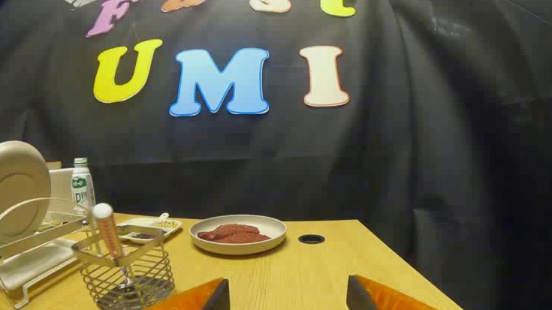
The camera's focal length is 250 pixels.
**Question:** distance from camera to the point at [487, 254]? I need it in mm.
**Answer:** 462 millimeters

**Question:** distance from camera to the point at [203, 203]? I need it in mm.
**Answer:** 784 millimeters

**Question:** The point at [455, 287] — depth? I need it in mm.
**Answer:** 506 millimeters

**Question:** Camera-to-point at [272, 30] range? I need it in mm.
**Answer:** 882 millimeters

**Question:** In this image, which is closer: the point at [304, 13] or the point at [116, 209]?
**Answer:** the point at [116, 209]

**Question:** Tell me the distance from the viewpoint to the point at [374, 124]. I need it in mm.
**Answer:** 833 millimeters

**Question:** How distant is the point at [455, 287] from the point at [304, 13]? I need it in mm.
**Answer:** 1327 millimeters

